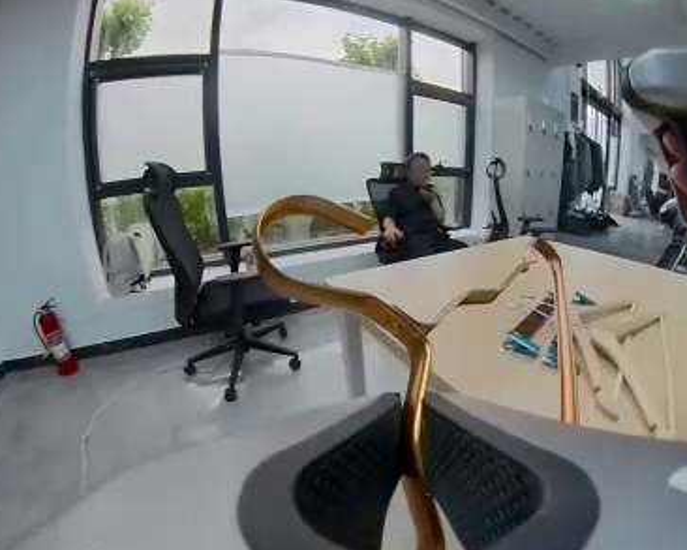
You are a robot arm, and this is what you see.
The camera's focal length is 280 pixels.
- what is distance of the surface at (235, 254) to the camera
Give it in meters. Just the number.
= 1.704
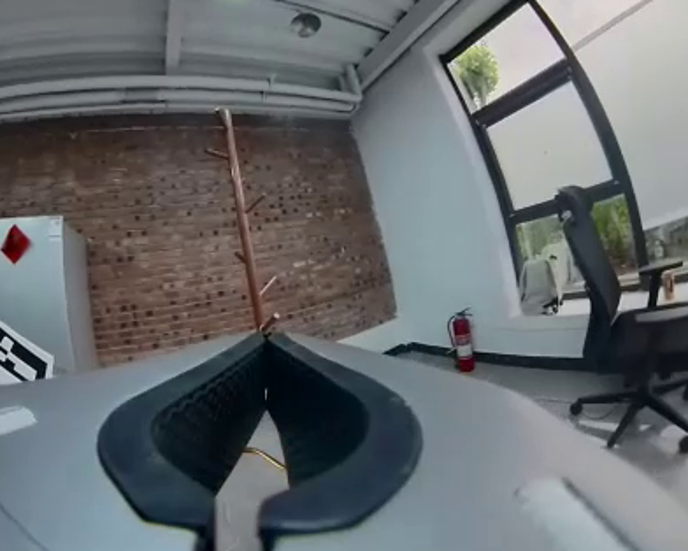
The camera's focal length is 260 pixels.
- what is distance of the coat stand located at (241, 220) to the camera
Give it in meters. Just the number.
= 0.782
